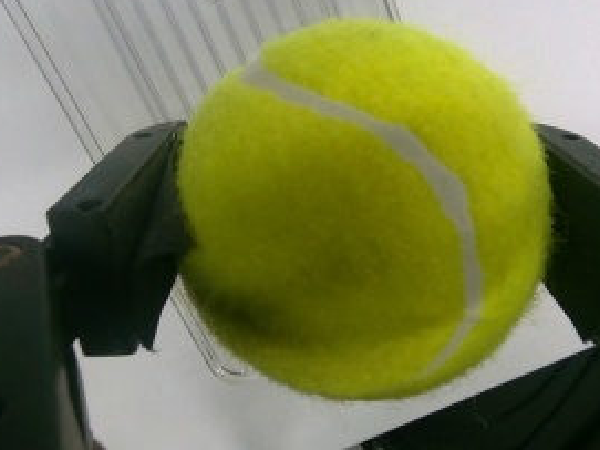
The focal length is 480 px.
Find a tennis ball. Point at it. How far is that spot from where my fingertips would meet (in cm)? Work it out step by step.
Where the fingertips would meet: at (351, 163), depth ≈ 10.8 cm
Tennis ball: at (364, 178), depth ≈ 7.3 cm
Ahead = object depth - fingertip depth = 7.3 - 10.8 = -3.5 cm
Right of the fingertips ≈ 0.0 cm
Down from the fingertips ≈ 0.4 cm
Straight-line distance = sqrt(ahead^2 + right^2 + down^2) = sqrt((-3.5)^2 + 0.0^2 + 0.4^2) = 3.5 cm
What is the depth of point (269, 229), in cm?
7.8
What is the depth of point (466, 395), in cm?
27.4
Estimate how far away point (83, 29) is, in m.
0.19
